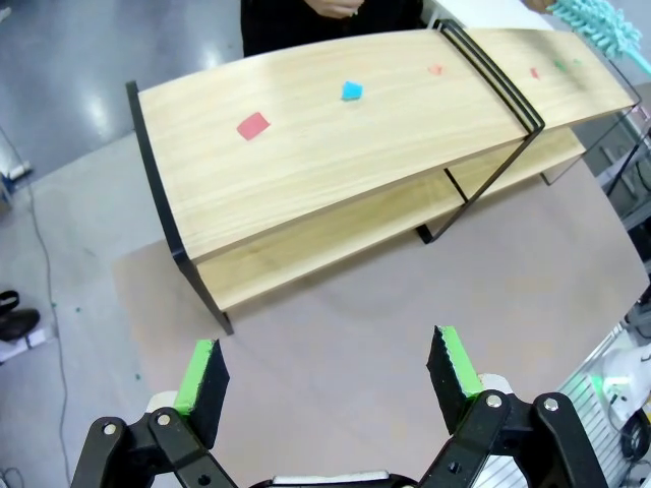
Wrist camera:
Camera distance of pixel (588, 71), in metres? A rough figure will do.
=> 0.49 metres
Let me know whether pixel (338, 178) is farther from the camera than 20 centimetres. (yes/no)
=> yes
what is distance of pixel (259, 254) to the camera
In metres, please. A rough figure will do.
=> 0.47 metres
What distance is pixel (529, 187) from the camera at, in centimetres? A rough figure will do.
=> 79 centimetres
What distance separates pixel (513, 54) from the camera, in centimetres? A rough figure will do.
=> 45 centimetres
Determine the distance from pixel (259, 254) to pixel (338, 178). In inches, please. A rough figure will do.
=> 8 inches
